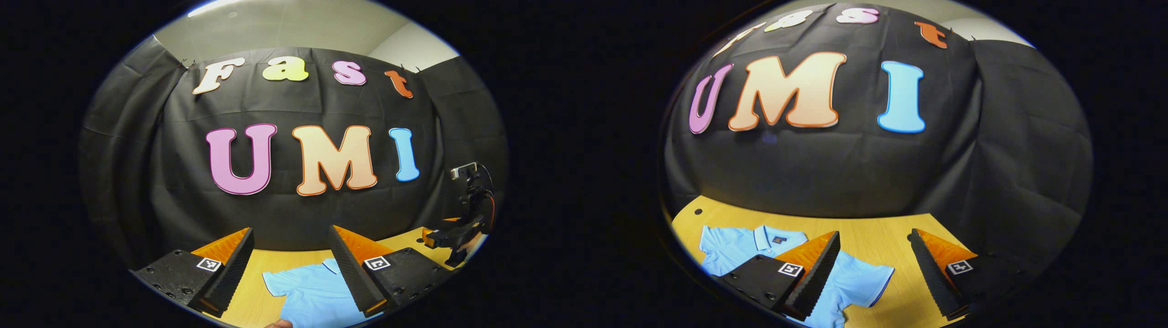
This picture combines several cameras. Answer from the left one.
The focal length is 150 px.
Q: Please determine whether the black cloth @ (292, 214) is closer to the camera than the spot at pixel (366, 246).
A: No.
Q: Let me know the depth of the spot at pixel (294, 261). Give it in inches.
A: Approx. 18.3 in.
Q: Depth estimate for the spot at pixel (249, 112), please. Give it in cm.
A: Approx. 58.3 cm.
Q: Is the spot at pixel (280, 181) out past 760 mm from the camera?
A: No.
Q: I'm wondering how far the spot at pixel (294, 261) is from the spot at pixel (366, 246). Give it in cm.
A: Approx. 51.9 cm.
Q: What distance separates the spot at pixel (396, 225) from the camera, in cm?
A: Approx. 50.8 cm.
